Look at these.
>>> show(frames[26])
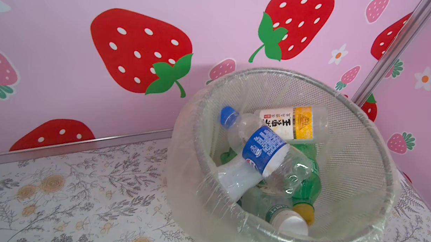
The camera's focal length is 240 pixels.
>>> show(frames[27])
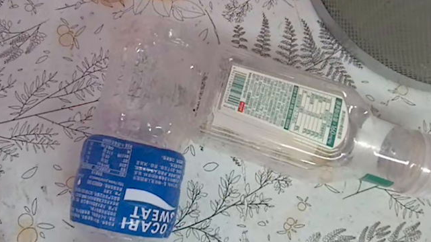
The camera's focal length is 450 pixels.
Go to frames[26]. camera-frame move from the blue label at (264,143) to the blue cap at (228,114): 5.2 centimeters left, 4.2 centimeters up and 3.8 centimeters forward
